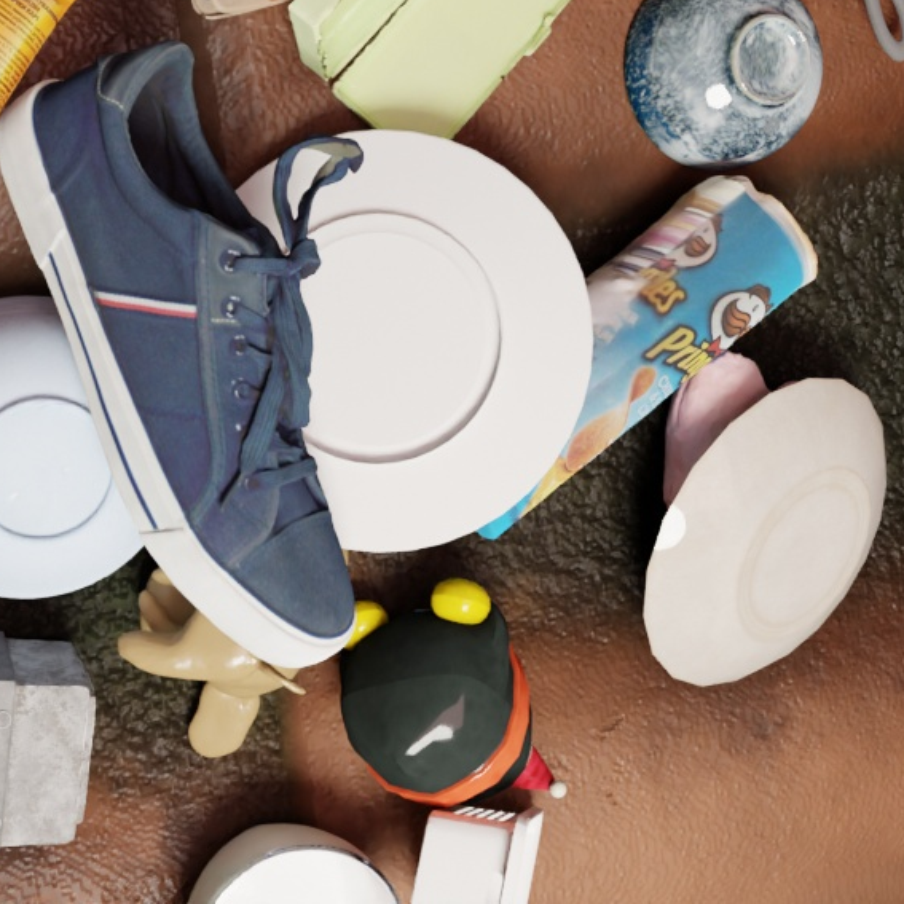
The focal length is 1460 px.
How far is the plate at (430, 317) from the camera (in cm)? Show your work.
Endpoints: (414, 131), (414, 551)
Actual size: about 20.6 cm
Size in the image = 551 - 131 = 420 px
Distance = focal length * actual size / size in the image = 1460 * 20.6 / 420 = 71.6 cm
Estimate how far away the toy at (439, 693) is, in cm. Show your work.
Endpoints: (449, 578), (523, 790)
Actual size: about 11.7 cm
Size in the image = sqrt((523 - 449)^2 + (790 - 578)^2) = 225 px
Distance = focal length * actual size / size in the image = 1460 * 11.7 / 225 = 75.9 cm
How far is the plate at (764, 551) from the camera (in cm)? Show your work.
Endpoints: (849, 383), (679, 681)
Actual size: about 18.9 cm
Size in the image = sqrt((849 - 679)^2 + (681 - 383)^2) = 343 px
Distance = focal length * actual size / size in the image = 1460 * 18.9 / 343 = 80.4 cm
